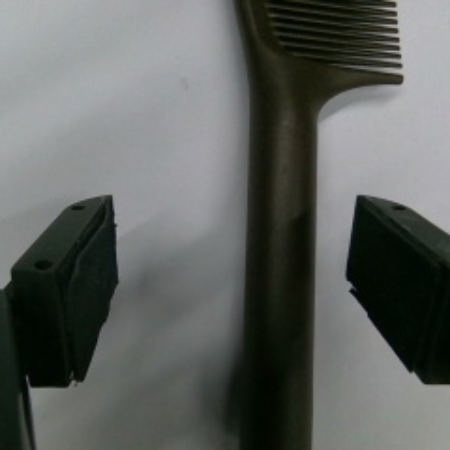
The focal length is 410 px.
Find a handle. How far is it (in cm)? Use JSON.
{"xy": [282, 201], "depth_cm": 10.8}
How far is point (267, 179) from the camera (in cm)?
10.9
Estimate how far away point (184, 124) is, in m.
0.120
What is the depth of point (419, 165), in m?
0.125
